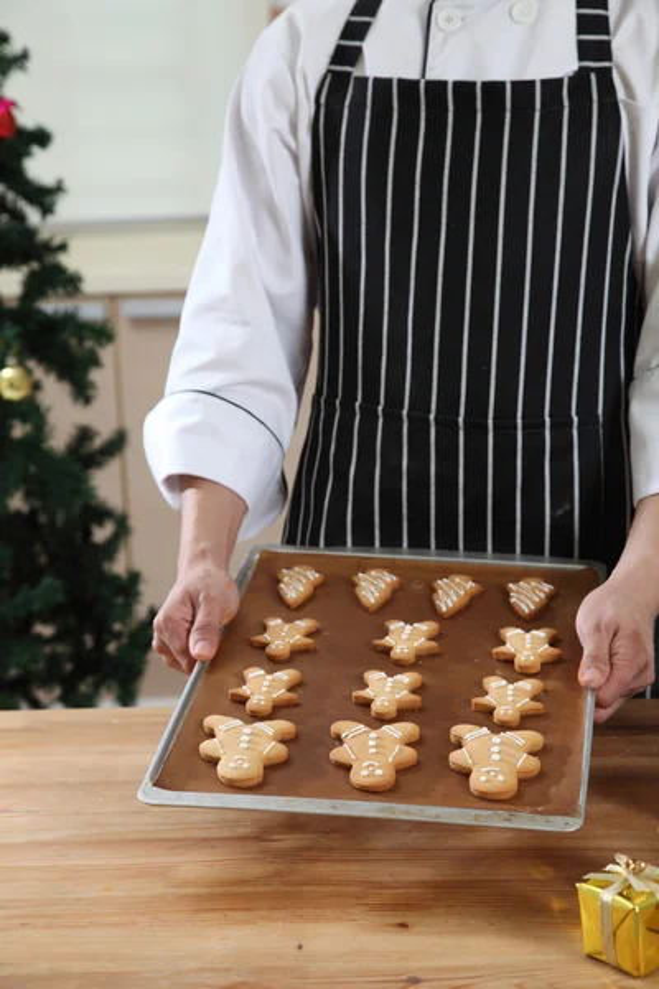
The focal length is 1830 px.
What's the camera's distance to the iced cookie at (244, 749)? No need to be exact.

about 5 feet

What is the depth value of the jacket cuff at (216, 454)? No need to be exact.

about 6 feet

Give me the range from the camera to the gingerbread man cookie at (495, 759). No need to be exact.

about 5 feet

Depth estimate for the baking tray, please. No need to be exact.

about 5 feet

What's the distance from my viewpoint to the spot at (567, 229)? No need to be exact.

about 6 feet

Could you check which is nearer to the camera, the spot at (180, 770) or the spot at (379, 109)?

the spot at (180, 770)

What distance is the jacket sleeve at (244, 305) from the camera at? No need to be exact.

about 6 feet

